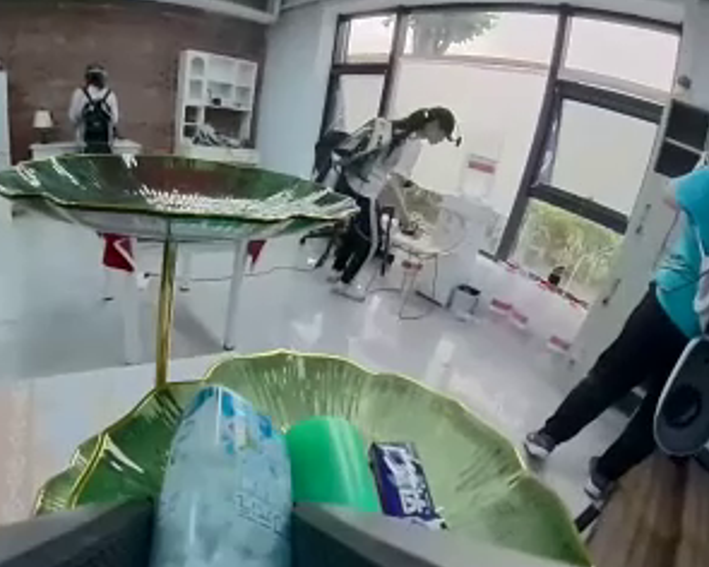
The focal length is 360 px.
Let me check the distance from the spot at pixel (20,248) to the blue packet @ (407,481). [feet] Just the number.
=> 10.9
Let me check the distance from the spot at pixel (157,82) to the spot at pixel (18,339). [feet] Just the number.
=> 12.7
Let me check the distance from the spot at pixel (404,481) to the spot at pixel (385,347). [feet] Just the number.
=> 7.0
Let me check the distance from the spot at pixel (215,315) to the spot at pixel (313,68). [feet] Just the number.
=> 11.8
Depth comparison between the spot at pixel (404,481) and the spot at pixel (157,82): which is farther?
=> spot at pixel (157,82)
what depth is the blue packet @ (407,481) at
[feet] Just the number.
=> 0.5
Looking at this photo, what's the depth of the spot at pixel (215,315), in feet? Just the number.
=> 6.6
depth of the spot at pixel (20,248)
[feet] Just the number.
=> 6.9
